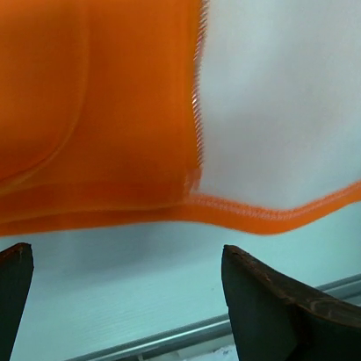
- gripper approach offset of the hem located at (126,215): 4cm.
